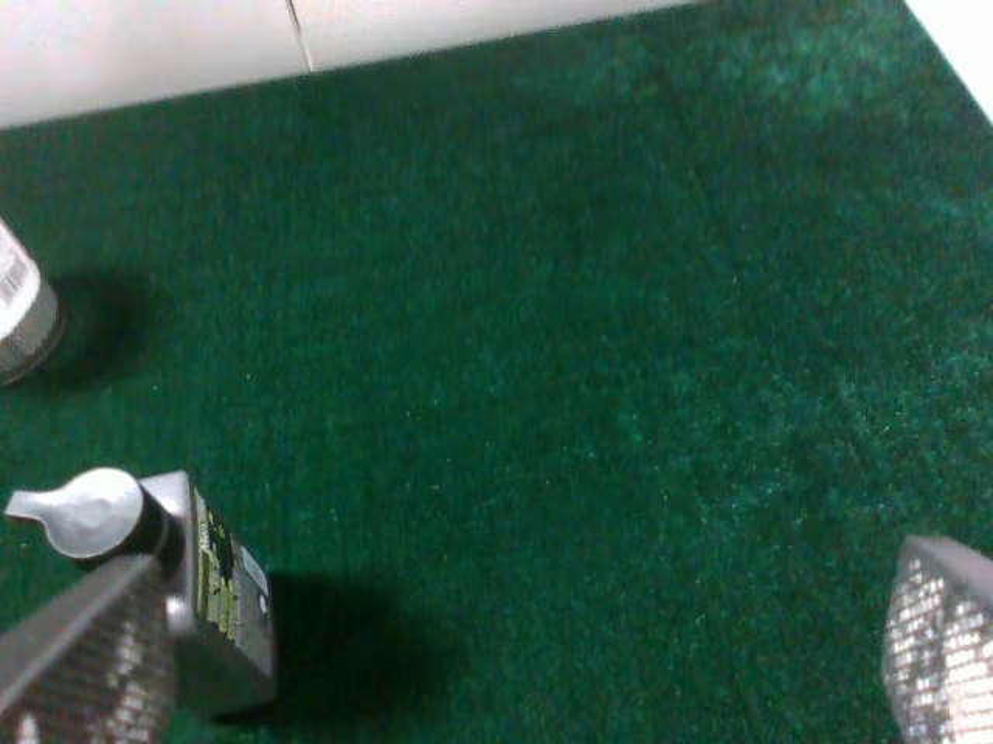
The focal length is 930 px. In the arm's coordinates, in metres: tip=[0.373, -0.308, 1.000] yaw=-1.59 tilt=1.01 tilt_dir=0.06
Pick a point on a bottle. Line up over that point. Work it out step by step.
Bottle: at (109, 515)
Spot straight below the gripper: below the picture
Gap right in the picture: about -0.145 m
Gap up in the picture: about 0.094 m
Picture right, in the arm's axes = (cos(yaw), sin(yaw)) = (cos(-1.59), sin(-1.59)) = (-0.019, -1.000)
Picture up, in the arm's axes = (-sin(yaw), cos(yaw)) = (1.000, -0.019)
Move = gap right * picture right + gap up * picture up = -0.145 * (-0.019, -1.000) + 0.094 * (1.000, -0.019) = (0.097, 0.143) m
Goal = tip + move = (0.373, -0.308) + (0.097, 0.143) = (0.470, -0.165) m
Distance to move = sqrt(0.097^2 + 0.143^2) = 0.173 m
Already lined up (within 0.02 m)? 0.173 >= 0.02, so no
